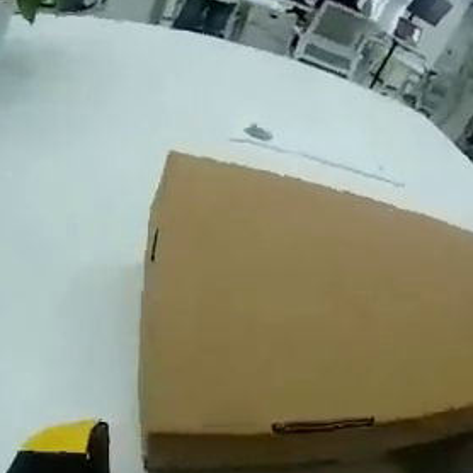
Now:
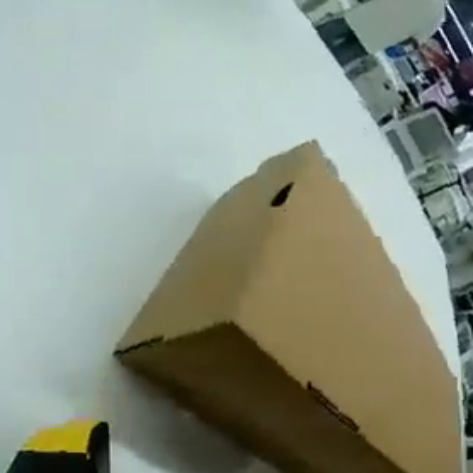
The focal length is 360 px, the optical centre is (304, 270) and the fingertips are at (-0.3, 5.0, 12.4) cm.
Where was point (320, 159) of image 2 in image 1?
[188, 163]
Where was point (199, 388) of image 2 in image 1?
[211, 465]
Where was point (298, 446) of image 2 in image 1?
[339, 455]
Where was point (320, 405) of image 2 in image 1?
[310, 432]
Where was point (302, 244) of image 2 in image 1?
[205, 265]
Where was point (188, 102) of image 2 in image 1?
[76, 197]
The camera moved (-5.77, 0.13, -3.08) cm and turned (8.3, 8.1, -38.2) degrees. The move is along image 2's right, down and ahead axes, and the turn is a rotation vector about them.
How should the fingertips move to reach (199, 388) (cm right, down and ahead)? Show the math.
Match in image 1: (211, 465)
Lens distortion: too large to triangulate
Estimated depth ~ 15.4 cm
Right of the camera ~ -4.8 cm
Down from the camera ~ 5.4 cm
From the fingertips = (right, down, depth) - fingertips = (-4.8, 5.4, 15.4) - (-0.3, 5.0, 12.4) = (-4.5, 0.4, 3.0) cm
Between the fingers? no
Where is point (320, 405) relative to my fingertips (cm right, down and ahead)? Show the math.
Match in image 1: (310, 432)
Lens distortion: large, but it has little effect on this depth
Without the rotation = (310, 432) rotated by (-8.3, -8.1, 38.2) degrees = (130, 449)
Shift in x = 130 - 320 = -190 px
Pixels from centre = 130 - 304 = -174 px
Depth = (focal length * move right - pixels from centre * move ahead) / shift = (360 * (-5.77) - (-174) * (-3.08)) / (-190) = (-2077.2 - 535.92) / (-190) = -2613.12 / (-190) = 13.8 cm
Right of the camera ~ 0.7 cm
Down from the camera ~ 5.5 cm
From the fingertips = (right, down, depth) - fingertips = (0.7, 5.5, 13.8) - (-0.3, 5.0, 12.4) = (1.0, 0.5, 1.4) cm
Between the fingers? maybe
